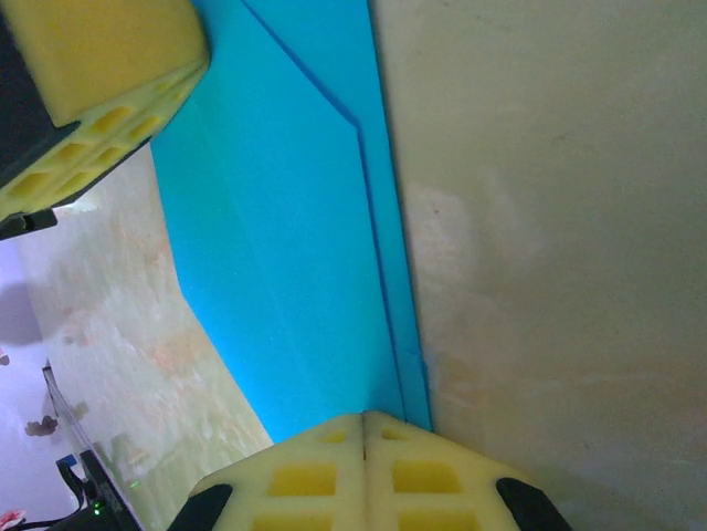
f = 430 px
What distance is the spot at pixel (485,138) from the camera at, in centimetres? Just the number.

6.0

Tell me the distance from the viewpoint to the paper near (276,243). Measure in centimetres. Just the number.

10.1

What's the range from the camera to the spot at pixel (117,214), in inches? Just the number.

7.4

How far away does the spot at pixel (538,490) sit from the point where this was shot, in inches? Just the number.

2.4

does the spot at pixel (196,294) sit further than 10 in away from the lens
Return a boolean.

False

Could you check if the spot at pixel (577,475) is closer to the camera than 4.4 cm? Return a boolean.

False

